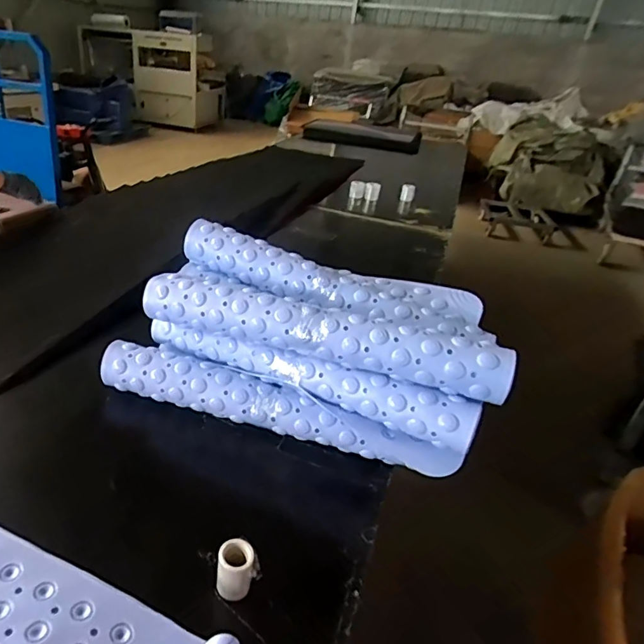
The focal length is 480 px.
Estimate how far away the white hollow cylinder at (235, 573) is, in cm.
60.2
